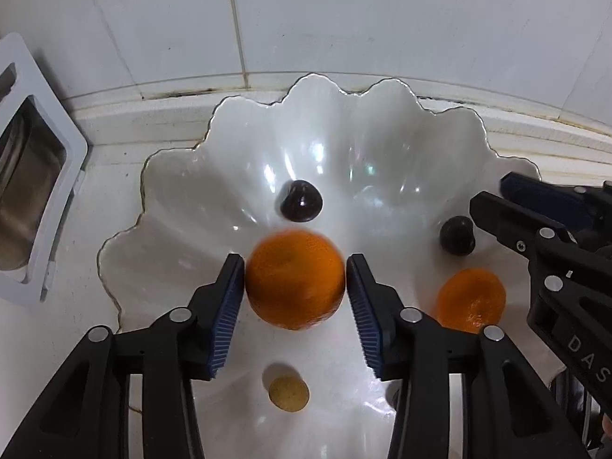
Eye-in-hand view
**Which is nearest the camera out of the small yellow fruit and the scalloped white bowl?**
The small yellow fruit

**How wide do my fingers need to spread to hold the orange?**
Approx. 4.0 cm

**So how far away from us is the orange in this picture?**
Approx. 10.2 cm

